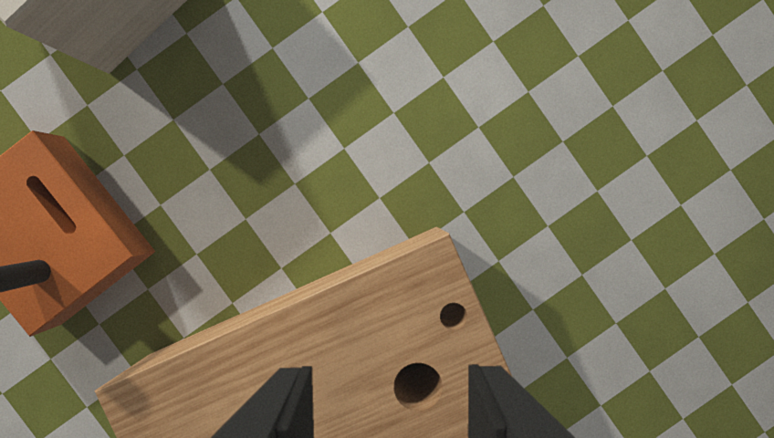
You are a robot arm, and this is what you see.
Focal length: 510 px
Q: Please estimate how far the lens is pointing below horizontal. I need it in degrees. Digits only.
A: 88
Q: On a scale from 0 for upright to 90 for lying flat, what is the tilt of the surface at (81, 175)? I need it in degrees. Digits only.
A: 0
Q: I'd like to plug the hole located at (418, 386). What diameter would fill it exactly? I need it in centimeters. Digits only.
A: 1.8
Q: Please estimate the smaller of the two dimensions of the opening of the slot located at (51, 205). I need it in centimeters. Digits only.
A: 0.6
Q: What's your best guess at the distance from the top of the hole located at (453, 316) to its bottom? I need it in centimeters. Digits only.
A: 1.5
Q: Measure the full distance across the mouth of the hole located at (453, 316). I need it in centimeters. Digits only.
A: 1.0
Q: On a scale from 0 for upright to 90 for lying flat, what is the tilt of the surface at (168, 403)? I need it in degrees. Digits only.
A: 90
